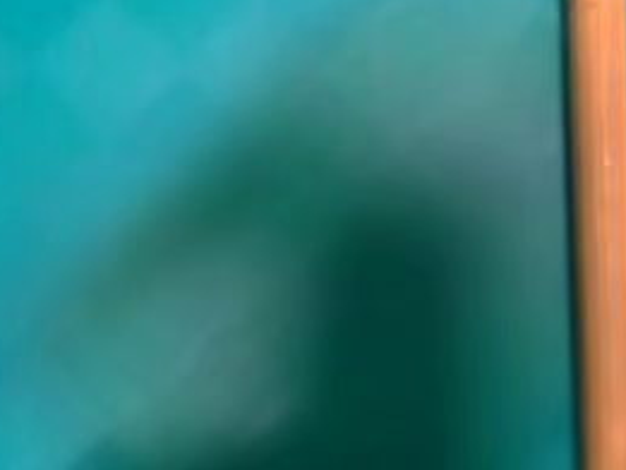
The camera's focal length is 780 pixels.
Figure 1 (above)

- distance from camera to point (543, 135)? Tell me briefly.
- Point (543, 135) is at a depth of 97mm.
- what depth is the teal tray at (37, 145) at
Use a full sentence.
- From where the picture was taken, the teal tray at (37, 145) is about 102mm away.
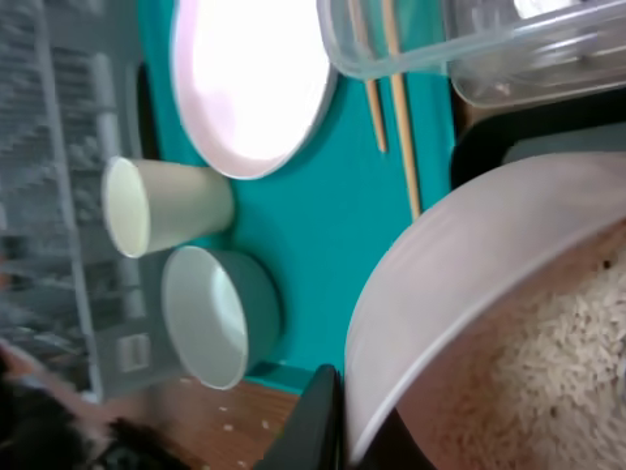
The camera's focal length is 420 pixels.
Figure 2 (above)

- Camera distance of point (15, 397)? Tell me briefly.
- In this image, the depth of point (15, 397) is roughly 399mm.
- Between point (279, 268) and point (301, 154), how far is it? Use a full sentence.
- The direct distance between point (301, 154) and point (279, 268) works out to 96mm.
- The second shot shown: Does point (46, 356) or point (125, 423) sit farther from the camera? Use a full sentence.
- When point (46, 356) and point (125, 423) are compared by camera distance, the farther is point (125, 423).
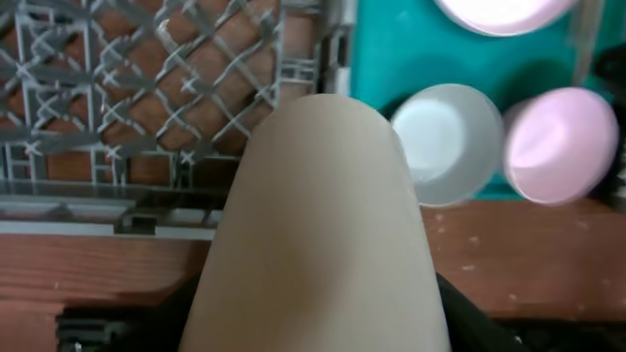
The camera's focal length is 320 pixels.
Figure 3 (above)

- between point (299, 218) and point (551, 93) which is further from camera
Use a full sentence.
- In this photo, of point (299, 218) and point (551, 93), the more distant one is point (551, 93).
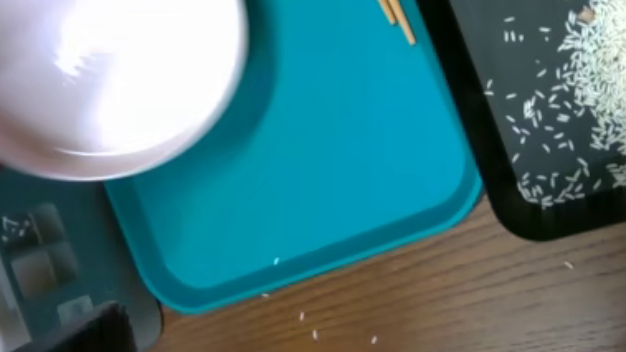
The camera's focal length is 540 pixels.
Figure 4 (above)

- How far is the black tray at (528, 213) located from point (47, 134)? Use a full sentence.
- In the real scene, the black tray at (528, 213) and point (47, 134) are separated by 325mm, point to point.
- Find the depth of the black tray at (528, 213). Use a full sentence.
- The black tray at (528, 213) appears at a camera distance of 314mm.
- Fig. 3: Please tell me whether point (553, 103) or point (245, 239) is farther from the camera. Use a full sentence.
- Comparing point (245, 239) and point (553, 103), the more distant object is point (553, 103).
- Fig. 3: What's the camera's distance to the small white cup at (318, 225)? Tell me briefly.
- The small white cup at (318, 225) sits 74mm from the camera.
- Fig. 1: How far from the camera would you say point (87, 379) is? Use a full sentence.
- Judging by eye, point (87, 379) is 101mm from the camera.
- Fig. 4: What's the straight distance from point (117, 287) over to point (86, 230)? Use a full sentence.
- The vector from point (117, 287) to point (86, 230) has a length of 55mm.
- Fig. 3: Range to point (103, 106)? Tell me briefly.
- Point (103, 106) lies at roughly 287mm from the camera.
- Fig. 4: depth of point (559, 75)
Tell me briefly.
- The z-distance from the camera to point (559, 75) is 292mm.
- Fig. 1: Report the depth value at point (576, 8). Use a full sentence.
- The distance between the camera and point (576, 8) comes out to 94mm.
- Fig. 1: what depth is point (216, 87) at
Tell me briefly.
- The camera sees point (216, 87) at a depth of 101mm.
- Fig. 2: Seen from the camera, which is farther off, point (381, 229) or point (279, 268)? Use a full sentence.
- Comparing point (381, 229) with point (279, 268), the object at greater depth is point (279, 268).
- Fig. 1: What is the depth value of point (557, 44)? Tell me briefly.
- In camera coordinates, point (557, 44) has a depth of 97mm.
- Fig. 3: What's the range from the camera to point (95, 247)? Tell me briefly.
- The estimated depth of point (95, 247) from the camera is 330mm.
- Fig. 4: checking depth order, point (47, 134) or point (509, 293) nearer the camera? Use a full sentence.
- Of point (47, 134) and point (509, 293), nearest the camera position is point (509, 293).
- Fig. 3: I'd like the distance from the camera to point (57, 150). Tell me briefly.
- Point (57, 150) sits 292mm from the camera.
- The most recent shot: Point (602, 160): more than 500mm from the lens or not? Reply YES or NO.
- NO
